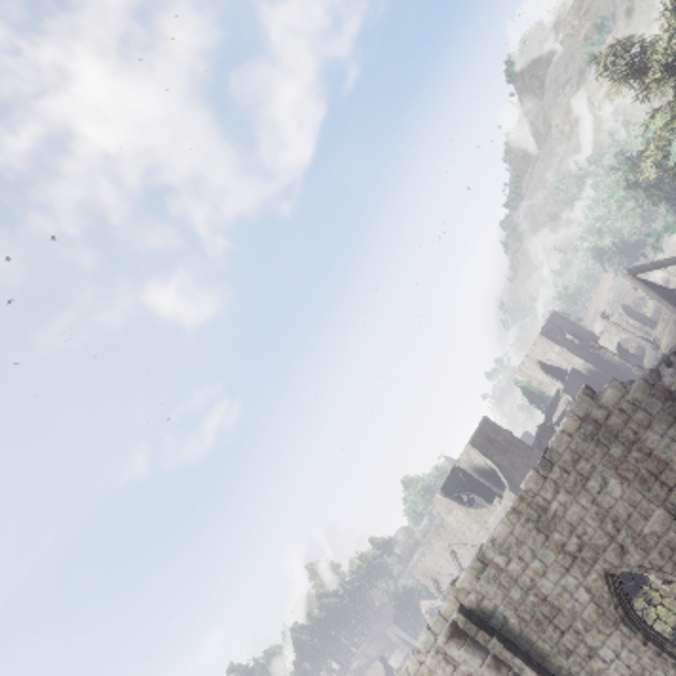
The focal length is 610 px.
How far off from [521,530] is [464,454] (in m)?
36.4

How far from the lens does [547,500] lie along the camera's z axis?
641 inches

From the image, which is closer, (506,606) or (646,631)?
(646,631)

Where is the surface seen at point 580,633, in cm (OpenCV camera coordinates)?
(650, 754, 1673)

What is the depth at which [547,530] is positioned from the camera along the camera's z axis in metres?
16.5

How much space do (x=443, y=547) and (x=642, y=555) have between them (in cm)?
4162

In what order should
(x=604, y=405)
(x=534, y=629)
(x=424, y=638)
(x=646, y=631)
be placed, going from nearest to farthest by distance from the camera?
1. (x=604, y=405)
2. (x=646, y=631)
3. (x=534, y=629)
4. (x=424, y=638)

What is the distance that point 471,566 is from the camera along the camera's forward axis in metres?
17.5

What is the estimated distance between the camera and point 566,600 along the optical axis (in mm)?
16710

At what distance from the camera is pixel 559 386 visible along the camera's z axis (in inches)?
2529

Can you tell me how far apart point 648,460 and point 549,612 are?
5073 mm

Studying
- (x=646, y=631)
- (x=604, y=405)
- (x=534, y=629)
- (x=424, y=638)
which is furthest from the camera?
(x=424, y=638)

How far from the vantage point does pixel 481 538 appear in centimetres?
4772

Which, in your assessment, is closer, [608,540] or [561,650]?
[608,540]

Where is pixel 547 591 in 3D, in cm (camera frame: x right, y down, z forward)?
(573, 655, 1689)

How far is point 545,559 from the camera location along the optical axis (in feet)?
54.8

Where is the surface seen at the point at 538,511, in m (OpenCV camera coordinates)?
(5.42, 4.42, 16.46)

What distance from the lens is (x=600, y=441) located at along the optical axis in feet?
50.3

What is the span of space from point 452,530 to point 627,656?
38.5 metres

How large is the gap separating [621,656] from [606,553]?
2.71 meters

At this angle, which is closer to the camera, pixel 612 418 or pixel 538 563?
pixel 612 418

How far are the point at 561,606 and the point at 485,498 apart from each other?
117 ft

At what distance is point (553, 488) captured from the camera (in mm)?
16137
